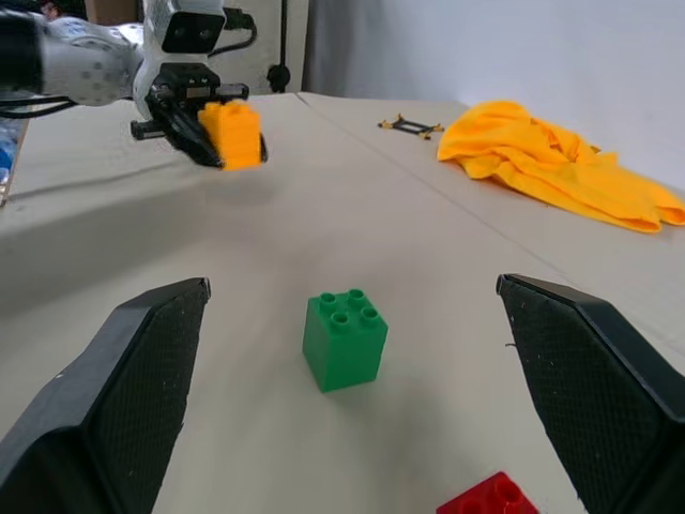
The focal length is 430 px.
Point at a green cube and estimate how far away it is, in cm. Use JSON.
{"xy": [346, 331], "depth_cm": 20.8}
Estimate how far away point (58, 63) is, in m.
0.309
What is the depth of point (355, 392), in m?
0.223
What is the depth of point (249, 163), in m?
0.327
